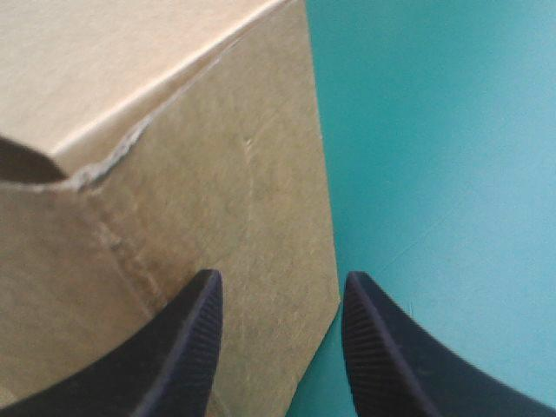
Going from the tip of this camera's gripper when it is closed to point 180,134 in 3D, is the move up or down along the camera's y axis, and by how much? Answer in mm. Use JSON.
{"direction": "up", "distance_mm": 45}

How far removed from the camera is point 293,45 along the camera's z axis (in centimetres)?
12.9

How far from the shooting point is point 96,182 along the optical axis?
8.4 cm

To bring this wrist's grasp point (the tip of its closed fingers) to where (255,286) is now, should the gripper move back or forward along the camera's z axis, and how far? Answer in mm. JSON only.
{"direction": "forward", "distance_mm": 34}

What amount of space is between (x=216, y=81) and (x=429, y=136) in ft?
0.76

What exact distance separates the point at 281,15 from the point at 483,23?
0.931ft

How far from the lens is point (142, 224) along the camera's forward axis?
96 millimetres

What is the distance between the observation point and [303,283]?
0.20 metres

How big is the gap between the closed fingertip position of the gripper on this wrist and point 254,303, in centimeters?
4.0

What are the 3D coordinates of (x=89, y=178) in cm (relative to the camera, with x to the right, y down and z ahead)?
(-3.6, -0.2, 8.3)

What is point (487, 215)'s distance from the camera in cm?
25.9

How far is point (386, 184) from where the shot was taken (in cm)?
29.1

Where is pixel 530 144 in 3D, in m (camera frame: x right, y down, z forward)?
(0.160, -0.028, 0.274)

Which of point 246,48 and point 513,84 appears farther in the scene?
point 513,84

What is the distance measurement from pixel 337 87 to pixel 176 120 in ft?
0.90

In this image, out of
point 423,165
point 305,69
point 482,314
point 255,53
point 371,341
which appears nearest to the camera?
point 371,341

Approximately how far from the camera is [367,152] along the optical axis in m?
0.31

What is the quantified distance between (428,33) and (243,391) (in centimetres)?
30.6

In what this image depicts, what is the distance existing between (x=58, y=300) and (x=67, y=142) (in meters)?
0.06

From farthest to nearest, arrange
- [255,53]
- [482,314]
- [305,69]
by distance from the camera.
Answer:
1. [482,314]
2. [305,69]
3. [255,53]

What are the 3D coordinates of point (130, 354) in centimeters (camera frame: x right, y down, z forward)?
(-2.6, 3.0, 7.7)

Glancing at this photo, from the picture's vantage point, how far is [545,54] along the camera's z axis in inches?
12.05

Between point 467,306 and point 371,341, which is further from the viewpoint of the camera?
point 467,306

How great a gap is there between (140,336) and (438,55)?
324 mm

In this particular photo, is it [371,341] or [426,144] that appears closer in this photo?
[371,341]

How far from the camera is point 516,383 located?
211mm

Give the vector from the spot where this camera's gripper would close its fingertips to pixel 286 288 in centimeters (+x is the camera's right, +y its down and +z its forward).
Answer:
(0.3, 1.1, 6.0)
